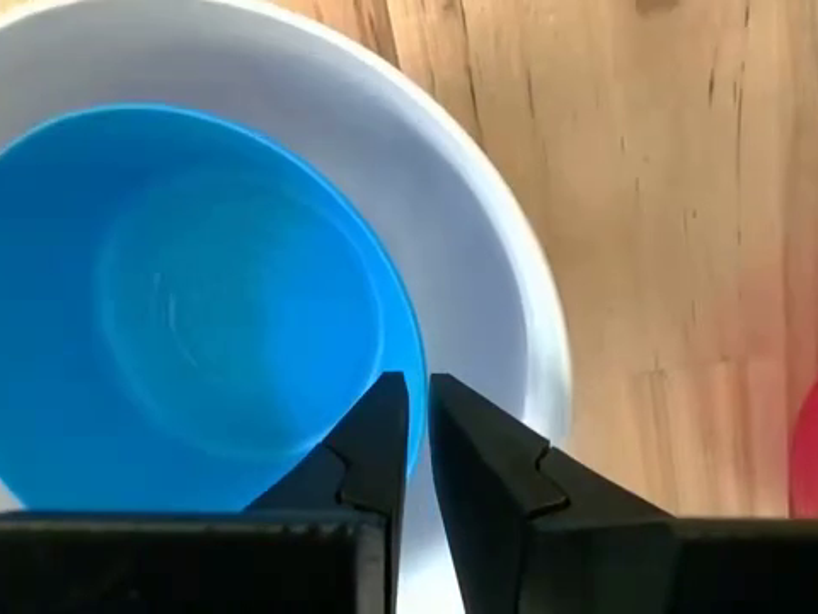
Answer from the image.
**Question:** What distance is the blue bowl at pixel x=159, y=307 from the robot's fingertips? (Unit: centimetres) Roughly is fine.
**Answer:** 9cm

